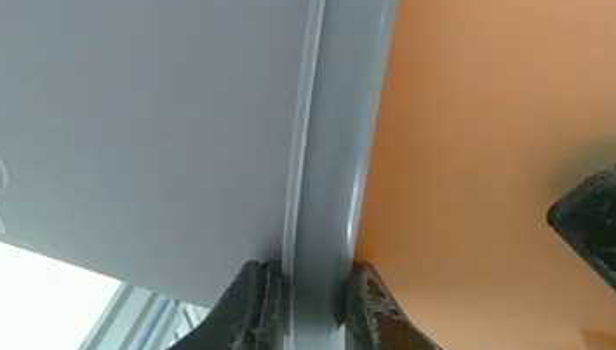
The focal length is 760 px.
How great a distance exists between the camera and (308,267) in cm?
13.4

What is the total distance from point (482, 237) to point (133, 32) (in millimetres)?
77

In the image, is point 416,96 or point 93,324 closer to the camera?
point 416,96

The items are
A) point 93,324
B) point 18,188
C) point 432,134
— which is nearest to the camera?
point 432,134

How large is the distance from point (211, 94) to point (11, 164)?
6.0 cm

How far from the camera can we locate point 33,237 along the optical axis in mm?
195

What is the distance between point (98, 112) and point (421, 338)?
0.289 feet

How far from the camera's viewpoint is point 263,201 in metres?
0.156

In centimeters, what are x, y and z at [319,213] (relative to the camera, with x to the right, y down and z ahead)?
(0.2, 0.8, 12.9)

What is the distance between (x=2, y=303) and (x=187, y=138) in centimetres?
39.2

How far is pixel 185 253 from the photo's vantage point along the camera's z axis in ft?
0.571

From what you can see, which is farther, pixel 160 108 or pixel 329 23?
pixel 160 108

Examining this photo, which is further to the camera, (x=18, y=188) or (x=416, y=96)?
(x=18, y=188)

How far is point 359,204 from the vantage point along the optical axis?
0.426 ft

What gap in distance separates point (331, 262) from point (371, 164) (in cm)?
2.0

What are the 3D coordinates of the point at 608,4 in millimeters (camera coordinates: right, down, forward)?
(47, -26, 117)

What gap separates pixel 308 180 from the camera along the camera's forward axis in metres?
0.127

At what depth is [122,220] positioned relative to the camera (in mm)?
174

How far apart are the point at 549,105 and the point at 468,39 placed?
0.018m

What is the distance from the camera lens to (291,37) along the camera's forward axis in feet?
0.431

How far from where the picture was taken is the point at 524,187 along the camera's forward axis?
0.446 ft

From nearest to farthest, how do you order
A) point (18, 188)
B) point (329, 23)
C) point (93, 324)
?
point (329, 23), point (18, 188), point (93, 324)

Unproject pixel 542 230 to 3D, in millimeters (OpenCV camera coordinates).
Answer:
(43, 11, 139)
